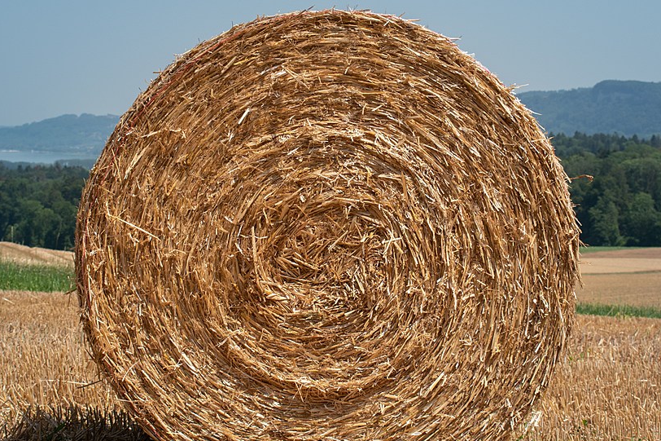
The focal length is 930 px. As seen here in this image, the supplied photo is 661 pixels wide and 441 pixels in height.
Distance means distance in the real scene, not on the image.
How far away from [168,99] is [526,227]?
1845mm

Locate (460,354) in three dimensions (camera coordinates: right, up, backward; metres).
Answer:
(0.64, -0.66, -4.63)

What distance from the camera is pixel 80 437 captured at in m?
5.35

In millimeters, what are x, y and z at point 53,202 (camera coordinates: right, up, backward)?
(-17536, 1136, -58924)

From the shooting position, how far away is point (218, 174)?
453cm

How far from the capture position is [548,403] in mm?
6581

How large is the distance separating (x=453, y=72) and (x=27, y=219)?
57.0 m

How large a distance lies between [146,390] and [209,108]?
1383 millimetres

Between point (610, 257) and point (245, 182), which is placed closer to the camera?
point (245, 182)

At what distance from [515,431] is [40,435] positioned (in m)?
2.66

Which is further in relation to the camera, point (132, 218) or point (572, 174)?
point (572, 174)

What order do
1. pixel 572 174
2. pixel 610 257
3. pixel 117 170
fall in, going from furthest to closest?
pixel 572 174 > pixel 610 257 > pixel 117 170

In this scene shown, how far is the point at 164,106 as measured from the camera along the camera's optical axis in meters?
4.42

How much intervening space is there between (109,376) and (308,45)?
1835 millimetres

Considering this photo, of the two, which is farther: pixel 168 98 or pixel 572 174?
pixel 572 174

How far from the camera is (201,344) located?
14.9 ft

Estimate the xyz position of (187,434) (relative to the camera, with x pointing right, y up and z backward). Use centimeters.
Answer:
(-69, -103, -449)

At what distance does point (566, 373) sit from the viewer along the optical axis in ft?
25.4

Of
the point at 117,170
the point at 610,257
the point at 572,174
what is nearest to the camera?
the point at 117,170

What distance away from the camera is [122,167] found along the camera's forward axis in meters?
4.36

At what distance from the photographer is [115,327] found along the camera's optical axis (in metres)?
4.40

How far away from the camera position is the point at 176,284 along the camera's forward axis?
14.7ft

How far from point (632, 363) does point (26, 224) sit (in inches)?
2073
